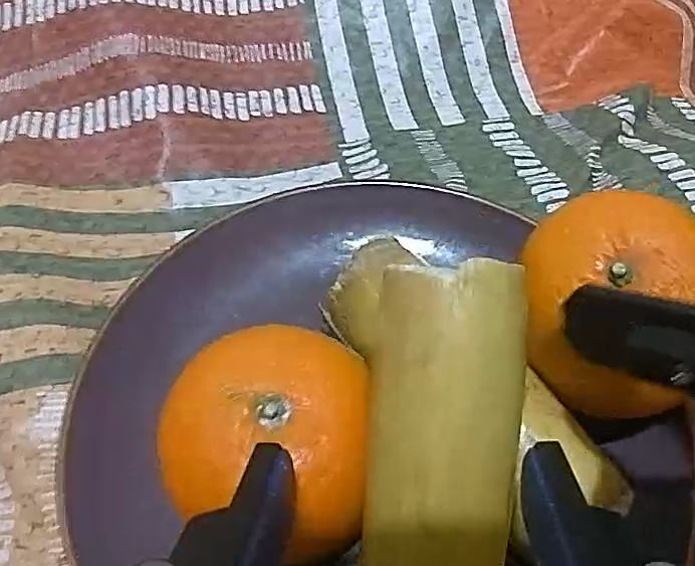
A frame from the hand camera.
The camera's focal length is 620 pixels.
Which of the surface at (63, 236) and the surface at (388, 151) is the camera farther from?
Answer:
The surface at (388, 151).
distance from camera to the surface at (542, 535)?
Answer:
9.1 cm.
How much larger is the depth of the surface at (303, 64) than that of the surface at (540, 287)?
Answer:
14.1 cm.
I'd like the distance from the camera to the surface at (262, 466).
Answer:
10.8 cm.
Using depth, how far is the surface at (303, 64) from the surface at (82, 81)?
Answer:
11.1 cm.
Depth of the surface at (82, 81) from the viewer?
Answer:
26.6 cm.
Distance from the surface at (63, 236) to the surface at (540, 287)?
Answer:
18.3 cm.
